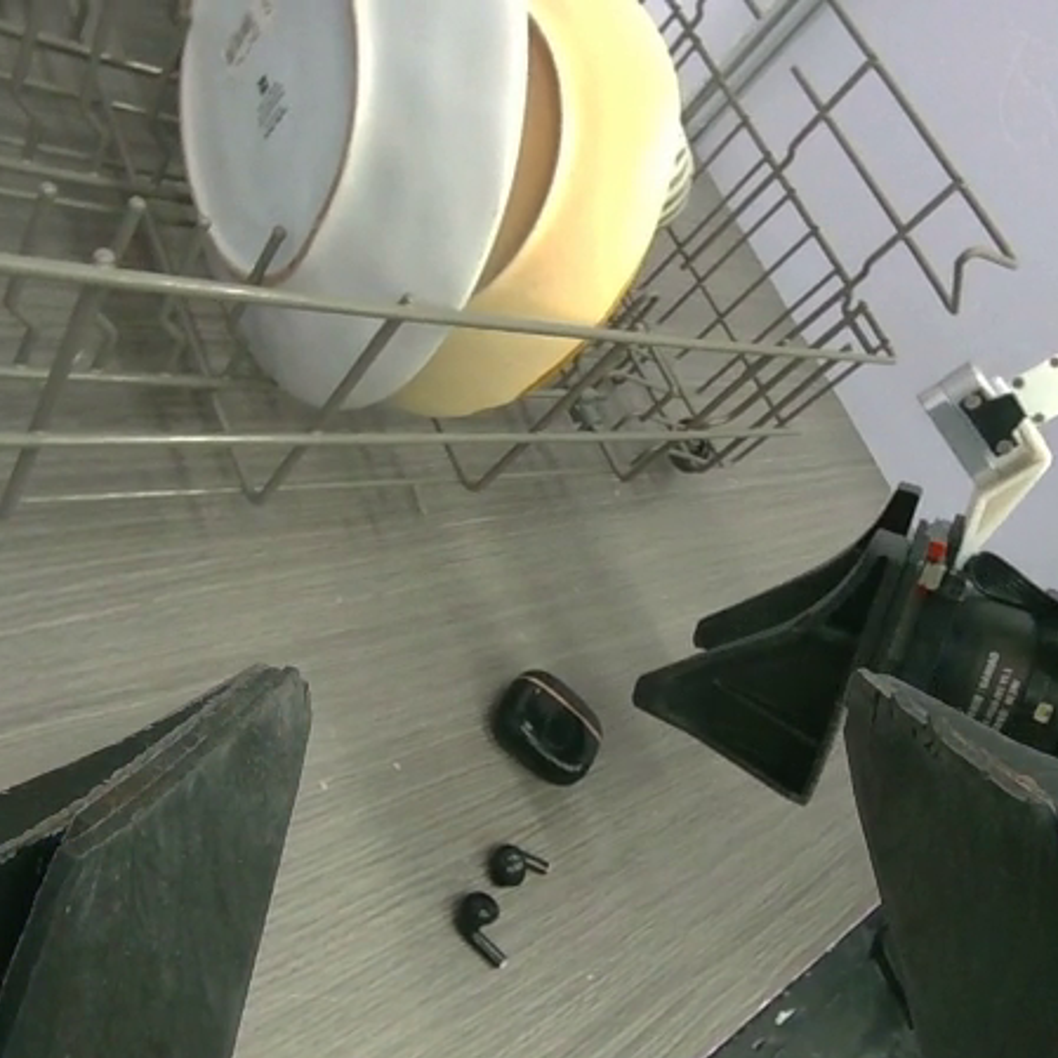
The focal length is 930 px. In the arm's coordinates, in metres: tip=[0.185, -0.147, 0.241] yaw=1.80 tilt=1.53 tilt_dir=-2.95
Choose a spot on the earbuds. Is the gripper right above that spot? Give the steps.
Earbuds: pixel (510, 865)
Where the gripper would land: (147, 971)
Gap right in the picture: about 0.129 m
Gap up in the picture: about 0.058 m
Picture right, in the arm's axes = (cos(yaw), sin(yaw)) = (cos(1.80), sin(1.80)) = (-0.227, 0.974)
Picture up, in the arm's axes = (-sin(yaw), cos(yaw)) = (-0.974, -0.227)
Move = gap right * picture right + gap up * picture up = 0.129 * (-0.227, 0.974) + 0.058 * (-0.974, -0.227) = (-0.086, 0.112) m
New position = tip + move = (0.185, -0.147) + (-0.086, 0.112) = (0.099, -0.035) m
Distance to move = sqrt((-0.086)^2 + 0.112^2) = 0.141 m
Lined up (within 0.02 m)? 0.141 >= 0.02, so no
